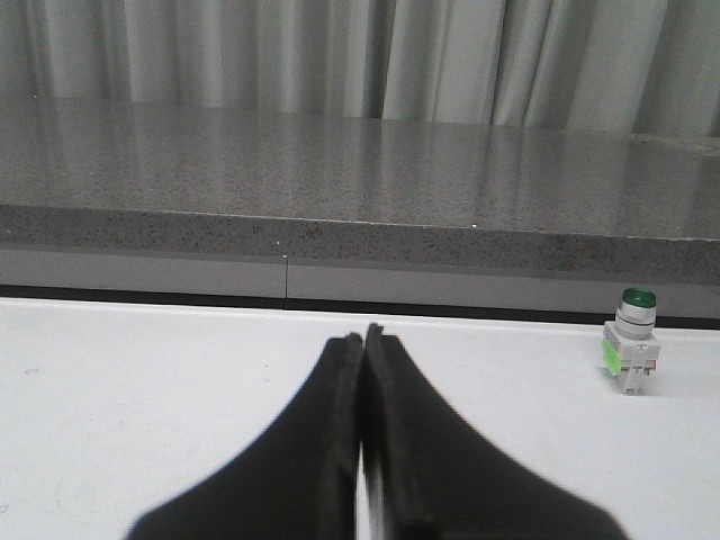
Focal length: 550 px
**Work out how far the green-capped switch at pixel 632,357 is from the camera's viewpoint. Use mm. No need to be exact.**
430 mm

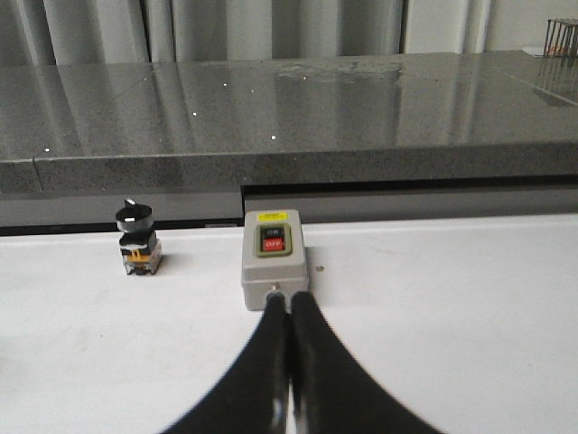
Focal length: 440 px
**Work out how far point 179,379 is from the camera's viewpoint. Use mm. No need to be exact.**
338 mm

